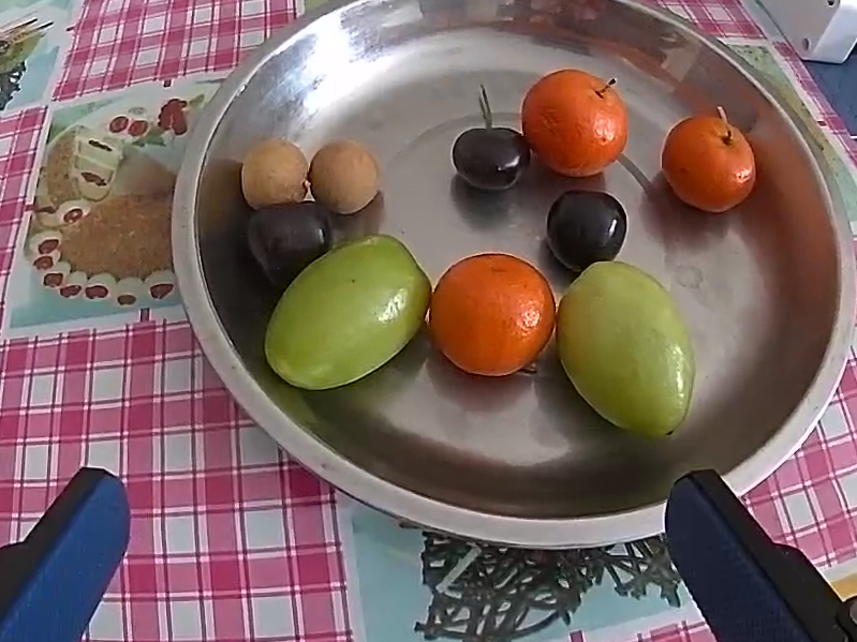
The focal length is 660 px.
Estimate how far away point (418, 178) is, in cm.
25.1
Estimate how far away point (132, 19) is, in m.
0.312
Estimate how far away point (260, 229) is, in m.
0.212
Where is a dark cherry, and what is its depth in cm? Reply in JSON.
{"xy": [589, 223], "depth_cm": 21.3}
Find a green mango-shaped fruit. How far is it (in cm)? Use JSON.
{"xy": [351, 310], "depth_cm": 18.5}
